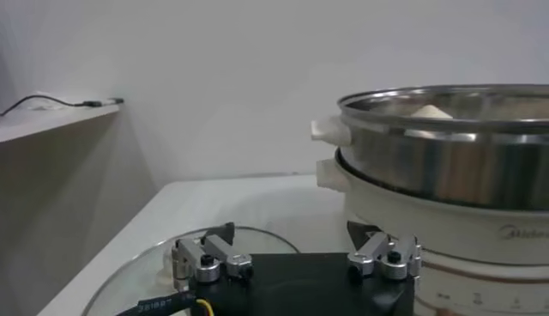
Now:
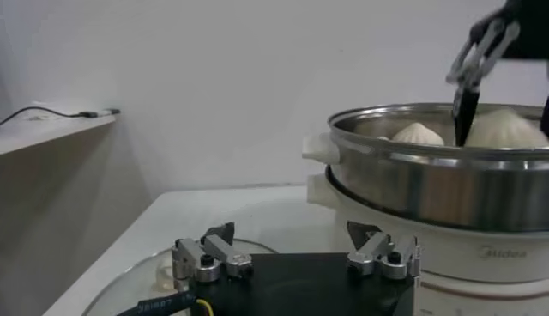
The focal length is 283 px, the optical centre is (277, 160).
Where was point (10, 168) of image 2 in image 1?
[16, 160]
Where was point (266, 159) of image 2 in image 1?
[272, 148]
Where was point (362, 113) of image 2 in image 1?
[373, 97]
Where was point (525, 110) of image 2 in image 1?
[546, 89]
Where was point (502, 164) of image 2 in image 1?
[525, 137]
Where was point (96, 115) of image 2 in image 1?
[100, 104]
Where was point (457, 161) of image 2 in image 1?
[476, 136]
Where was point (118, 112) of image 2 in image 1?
[122, 101]
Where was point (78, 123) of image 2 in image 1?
[82, 112]
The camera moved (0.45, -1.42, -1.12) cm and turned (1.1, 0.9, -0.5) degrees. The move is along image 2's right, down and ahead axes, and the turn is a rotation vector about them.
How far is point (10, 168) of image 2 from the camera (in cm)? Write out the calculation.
Match in image 1: (16, 160)
Lens distortion: small
With the camera's turn undone = (16, 160) rotated by (-1.1, -0.9, 0.5) degrees = (8, 163)
Shift in y = 163 - 168 = -5 px, too small to triangulate
Depth: about 73.0 cm
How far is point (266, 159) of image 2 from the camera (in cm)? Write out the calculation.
Match in image 1: (272, 148)
Lens distortion: small
With the camera's turn undone = (272, 148) rotated by (-1.1, -0.9, 0.5) degrees = (268, 153)
Shift in y = 153 - 159 = -6 px, too small to triangulate
Depth: about 72.0 cm
